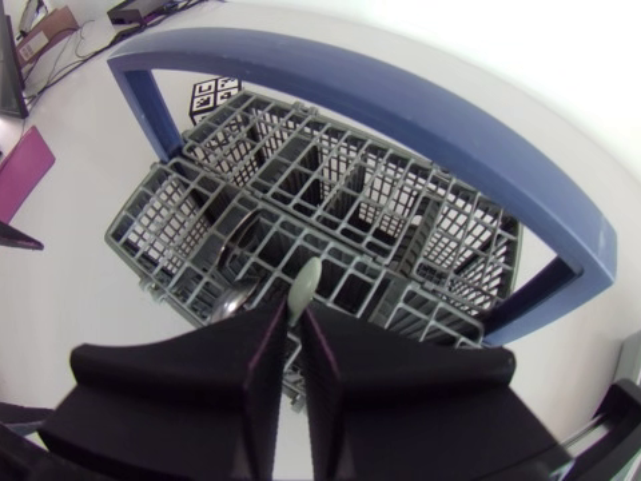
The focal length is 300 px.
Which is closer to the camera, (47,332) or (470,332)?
(470,332)

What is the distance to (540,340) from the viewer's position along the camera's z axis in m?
0.230

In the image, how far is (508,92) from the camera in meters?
0.380

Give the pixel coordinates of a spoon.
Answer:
[307, 282]

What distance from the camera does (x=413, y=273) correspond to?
140 millimetres

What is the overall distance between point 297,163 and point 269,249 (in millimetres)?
53

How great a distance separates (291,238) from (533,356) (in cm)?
26.0

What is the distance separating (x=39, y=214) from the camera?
1.013 feet

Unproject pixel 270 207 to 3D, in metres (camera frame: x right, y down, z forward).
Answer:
(-0.026, -0.017, 0.155)

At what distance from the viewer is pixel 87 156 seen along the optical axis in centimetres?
34.8

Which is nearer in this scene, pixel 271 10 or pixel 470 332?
pixel 470 332

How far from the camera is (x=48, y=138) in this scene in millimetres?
385

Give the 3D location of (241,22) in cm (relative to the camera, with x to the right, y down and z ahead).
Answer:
(-15.7, -45.0, 49.3)

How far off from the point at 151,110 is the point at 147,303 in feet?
0.647

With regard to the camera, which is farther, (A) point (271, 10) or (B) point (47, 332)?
(A) point (271, 10)

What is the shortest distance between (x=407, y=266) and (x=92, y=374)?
133 millimetres

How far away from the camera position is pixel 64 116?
16.00 inches

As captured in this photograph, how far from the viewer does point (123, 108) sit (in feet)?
1.279
